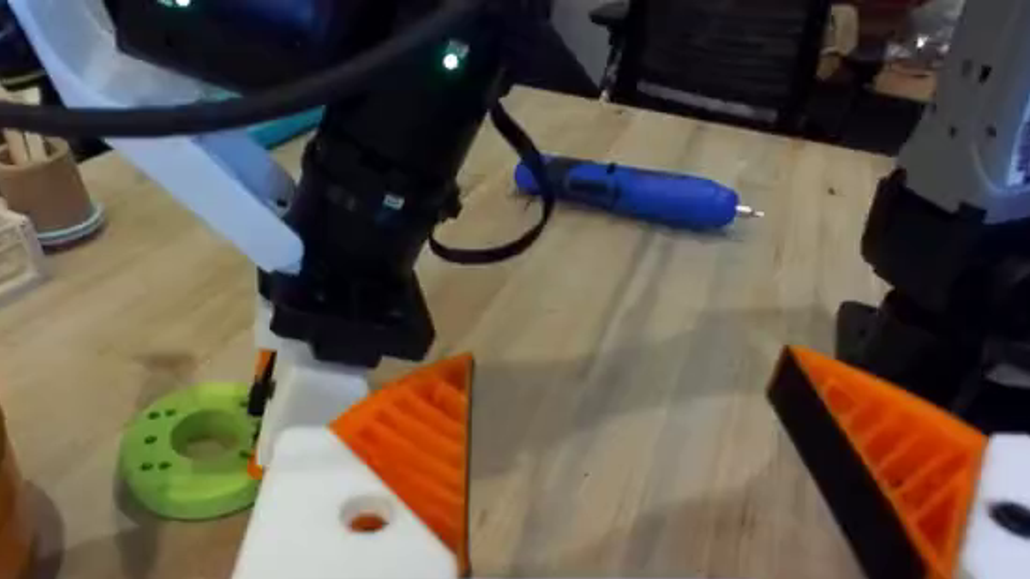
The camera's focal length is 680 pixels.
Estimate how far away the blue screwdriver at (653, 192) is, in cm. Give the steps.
Physical size ≈ 4.3 cm
Opposite edges: (649, 219), (657, 171)
Size in pixels = sqrt((657 - 649)^2 + (219 - 171)^2) = 49 px
Depth = focal length * physical size / size in pixels = 680 * 4.3 / 49 = 59.7 cm
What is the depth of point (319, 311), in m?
0.268
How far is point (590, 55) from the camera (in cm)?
217.2
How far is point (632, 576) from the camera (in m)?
0.333
